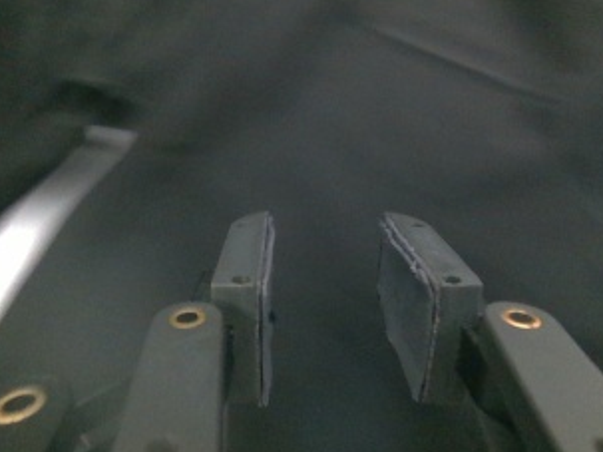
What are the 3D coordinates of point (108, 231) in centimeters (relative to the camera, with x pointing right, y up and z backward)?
(-7.5, -0.2, -16.4)

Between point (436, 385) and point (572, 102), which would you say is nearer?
point (436, 385)

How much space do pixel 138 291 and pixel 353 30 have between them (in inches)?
5.97

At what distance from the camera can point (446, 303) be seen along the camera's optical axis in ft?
0.23

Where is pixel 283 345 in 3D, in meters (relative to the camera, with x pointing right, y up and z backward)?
(-0.007, -0.042, -0.153)

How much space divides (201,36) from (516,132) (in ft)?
0.48

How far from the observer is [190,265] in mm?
166

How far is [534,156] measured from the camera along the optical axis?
0.18 m

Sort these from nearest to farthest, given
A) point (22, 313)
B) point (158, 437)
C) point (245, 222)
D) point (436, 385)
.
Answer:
point (158, 437) → point (436, 385) → point (245, 222) → point (22, 313)

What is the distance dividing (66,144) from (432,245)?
15.8 centimetres

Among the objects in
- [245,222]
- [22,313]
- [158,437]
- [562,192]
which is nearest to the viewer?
[158,437]

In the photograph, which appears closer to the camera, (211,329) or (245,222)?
(211,329)

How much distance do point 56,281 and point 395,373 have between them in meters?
0.12

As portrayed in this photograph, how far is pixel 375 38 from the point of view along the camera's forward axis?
20.3 centimetres

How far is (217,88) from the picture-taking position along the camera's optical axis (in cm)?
19.0

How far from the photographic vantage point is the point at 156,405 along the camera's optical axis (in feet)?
0.17

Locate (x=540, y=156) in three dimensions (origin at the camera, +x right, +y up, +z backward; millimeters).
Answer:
(97, 28, -178)

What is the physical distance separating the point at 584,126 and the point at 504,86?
36mm

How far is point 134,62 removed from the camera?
193 millimetres

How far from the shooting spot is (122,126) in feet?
0.61

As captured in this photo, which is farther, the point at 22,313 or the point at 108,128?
the point at 108,128

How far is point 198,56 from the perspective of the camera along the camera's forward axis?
196 millimetres

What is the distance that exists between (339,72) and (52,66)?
129 mm
